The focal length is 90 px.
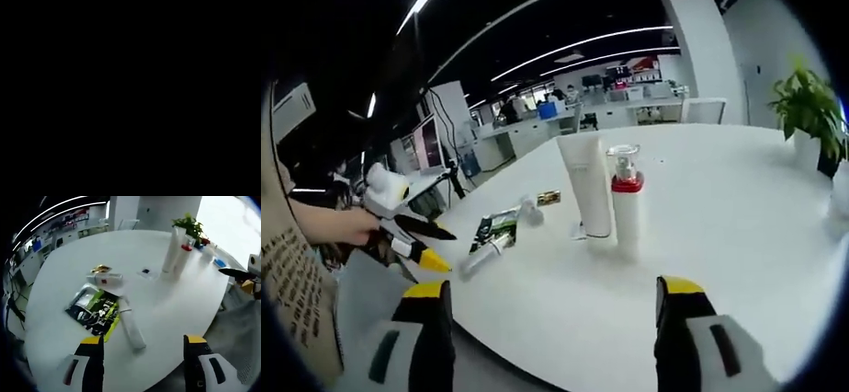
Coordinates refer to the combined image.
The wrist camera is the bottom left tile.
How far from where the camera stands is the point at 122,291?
0.26 m

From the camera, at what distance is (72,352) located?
141 millimetres

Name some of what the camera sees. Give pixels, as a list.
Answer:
- blown-out window (226, 218)
- white worktop (59, 334)

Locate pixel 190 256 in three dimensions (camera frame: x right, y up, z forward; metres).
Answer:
(0.430, 0.286, 0.520)

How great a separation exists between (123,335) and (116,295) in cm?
11.3

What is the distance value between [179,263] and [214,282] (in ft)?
0.96

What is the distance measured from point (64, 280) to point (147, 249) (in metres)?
0.47

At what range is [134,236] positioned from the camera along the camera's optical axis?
2.277 feet

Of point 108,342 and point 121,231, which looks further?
point 121,231

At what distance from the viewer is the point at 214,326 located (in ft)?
0.58

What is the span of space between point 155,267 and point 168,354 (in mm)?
317

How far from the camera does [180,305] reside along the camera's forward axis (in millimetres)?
234

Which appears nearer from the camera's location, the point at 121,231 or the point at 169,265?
the point at 169,265

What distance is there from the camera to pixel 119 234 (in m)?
0.74

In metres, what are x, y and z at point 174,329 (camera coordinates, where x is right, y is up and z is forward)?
(0.105, -0.086, 0.186)

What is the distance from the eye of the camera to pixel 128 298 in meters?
0.24

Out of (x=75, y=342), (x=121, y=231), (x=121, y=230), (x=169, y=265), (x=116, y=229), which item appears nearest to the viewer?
(x=75, y=342)

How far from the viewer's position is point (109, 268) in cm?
33.9
